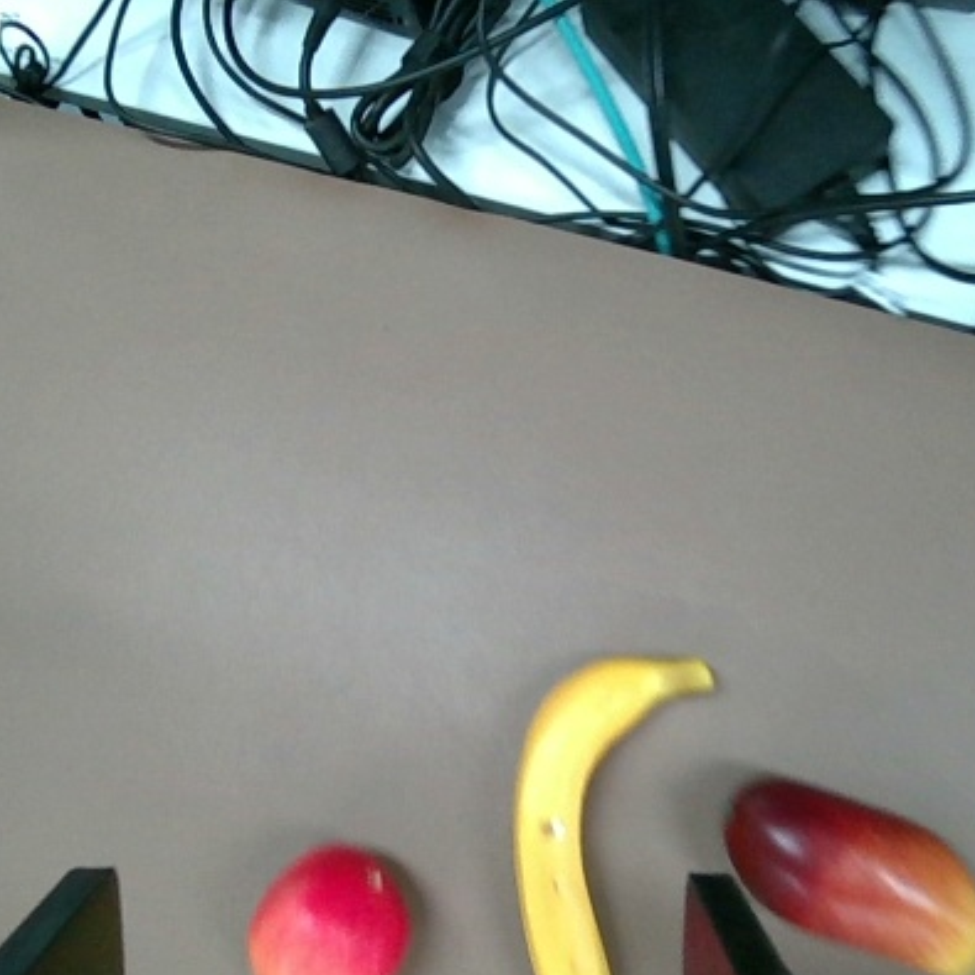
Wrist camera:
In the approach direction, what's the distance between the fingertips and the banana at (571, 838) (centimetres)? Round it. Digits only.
29
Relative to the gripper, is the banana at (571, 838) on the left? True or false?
False
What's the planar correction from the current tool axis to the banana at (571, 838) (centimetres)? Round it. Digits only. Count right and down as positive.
6, 10
